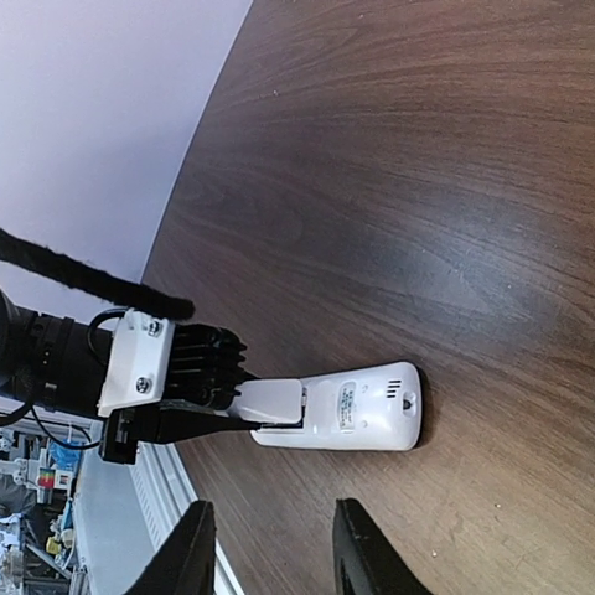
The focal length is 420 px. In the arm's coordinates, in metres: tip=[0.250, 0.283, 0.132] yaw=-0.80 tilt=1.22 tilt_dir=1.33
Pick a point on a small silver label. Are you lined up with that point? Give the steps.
Small silver label: pixel (348, 389)
Going straight down, the gripper lands at: (501, 492)
Gap right in the picture: about -0.068 m
Gap up in the picture: about 0.065 m
Picture right, in the arm's axes = (cos(yaw), sin(yaw)) = (cos(-0.80), sin(-0.80)) = (0.697, -0.717)
Picture up, in the arm's axes = (-sin(yaw), cos(yaw)) = (0.717, 0.697)
Move = gap right * picture right + gap up * picture up = -0.068 * (0.697, -0.717) + 0.065 * (0.717, 0.697) = (-0.001, 0.094) m
Target = tip + move = (0.250, 0.283) + (-0.001, 0.094) = (0.249, 0.377) m
Distance to move = sqrt((-0.001)^2 + 0.094^2) = 0.094 m
Lined up (within 0.02 m)? 0.094 >= 0.02, so no
